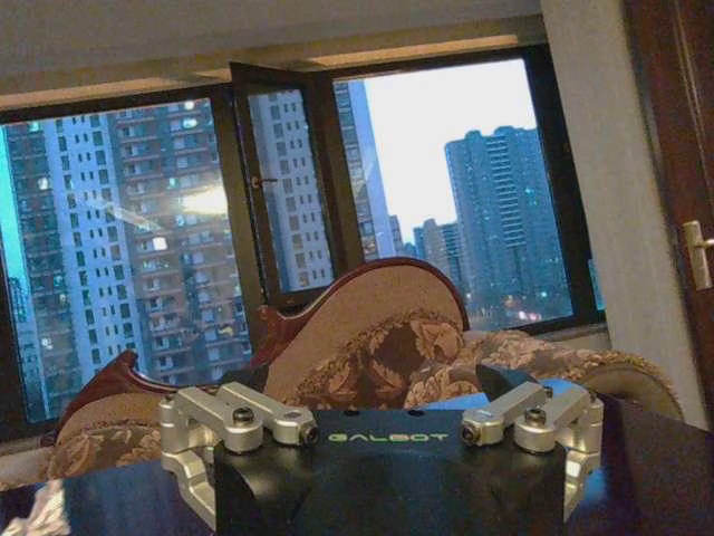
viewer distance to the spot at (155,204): 2.43 metres.
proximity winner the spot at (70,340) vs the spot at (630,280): The spot at (630,280).
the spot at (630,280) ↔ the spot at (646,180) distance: 0.42 metres.
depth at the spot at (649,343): 1.73 metres.
